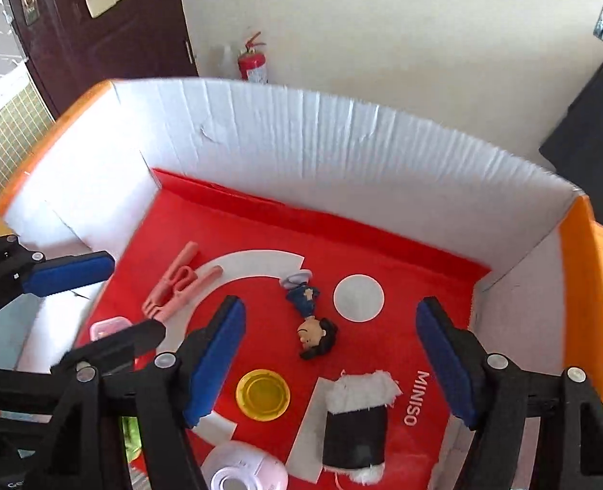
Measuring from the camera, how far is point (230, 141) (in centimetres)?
22.8

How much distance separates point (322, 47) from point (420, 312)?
1201 millimetres

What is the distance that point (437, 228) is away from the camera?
20.2 centimetres

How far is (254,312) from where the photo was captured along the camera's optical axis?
0.224 meters

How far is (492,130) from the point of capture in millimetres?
955

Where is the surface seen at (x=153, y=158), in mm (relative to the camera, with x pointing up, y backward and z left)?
(84, -267, 153)

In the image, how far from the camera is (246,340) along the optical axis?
213 mm

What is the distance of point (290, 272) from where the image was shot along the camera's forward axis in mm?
237

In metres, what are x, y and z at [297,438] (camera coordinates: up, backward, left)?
(-0.136, -0.176, 0.006)

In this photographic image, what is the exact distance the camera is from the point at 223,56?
1.215m

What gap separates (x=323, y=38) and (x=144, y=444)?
49.10 inches

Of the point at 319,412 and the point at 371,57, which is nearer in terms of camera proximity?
the point at 319,412

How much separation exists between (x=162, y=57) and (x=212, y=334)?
4.857 ft

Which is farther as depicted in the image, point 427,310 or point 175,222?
point 175,222

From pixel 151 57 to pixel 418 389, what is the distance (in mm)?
1487

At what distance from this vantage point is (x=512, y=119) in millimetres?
861

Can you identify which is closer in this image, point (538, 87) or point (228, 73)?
point (538, 87)

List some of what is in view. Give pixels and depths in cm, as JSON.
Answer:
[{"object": "black roll", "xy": [355, 427], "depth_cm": 15.6}, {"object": "figurine", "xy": [310, 320], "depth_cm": 20.8}, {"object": "yellow lid", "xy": [263, 395], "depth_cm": 19.0}, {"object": "cardboard box", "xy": [379, 147], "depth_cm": 17.7}]
